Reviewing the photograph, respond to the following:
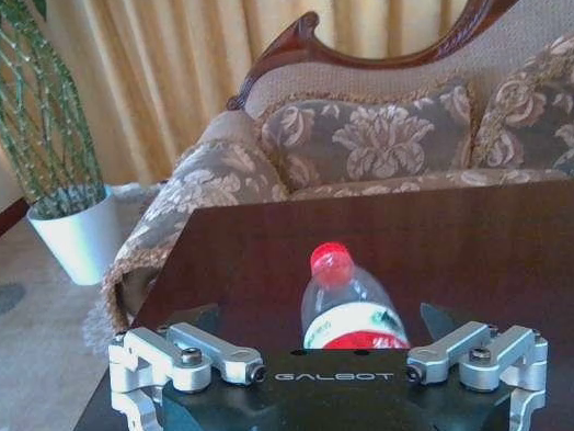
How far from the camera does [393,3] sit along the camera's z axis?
190.5 cm

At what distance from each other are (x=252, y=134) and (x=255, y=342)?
45.76 inches

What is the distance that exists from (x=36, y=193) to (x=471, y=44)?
1.712 meters

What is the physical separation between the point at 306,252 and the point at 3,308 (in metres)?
1.851

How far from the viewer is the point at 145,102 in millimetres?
2221

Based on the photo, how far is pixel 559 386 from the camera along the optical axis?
0.844 ft

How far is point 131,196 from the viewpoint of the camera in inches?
97.65

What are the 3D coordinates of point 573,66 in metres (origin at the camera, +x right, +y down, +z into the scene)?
(0.837, -0.436, 1.224)

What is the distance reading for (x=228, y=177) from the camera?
116.0 cm

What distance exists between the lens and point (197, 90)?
2.197m

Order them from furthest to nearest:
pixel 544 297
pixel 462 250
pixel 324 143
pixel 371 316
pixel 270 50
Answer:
1. pixel 270 50
2. pixel 324 143
3. pixel 462 250
4. pixel 544 297
5. pixel 371 316

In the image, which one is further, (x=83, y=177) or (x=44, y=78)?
(x=83, y=177)

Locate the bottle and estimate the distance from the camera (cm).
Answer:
(347,308), 25.4 cm

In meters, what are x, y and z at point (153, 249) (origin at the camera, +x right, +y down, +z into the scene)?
(-0.261, 0.066, 0.855)

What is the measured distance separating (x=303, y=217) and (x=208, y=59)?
1.849 meters

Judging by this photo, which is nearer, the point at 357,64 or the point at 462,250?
the point at 462,250

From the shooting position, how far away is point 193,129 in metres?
2.282

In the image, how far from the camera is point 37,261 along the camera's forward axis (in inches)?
81.21
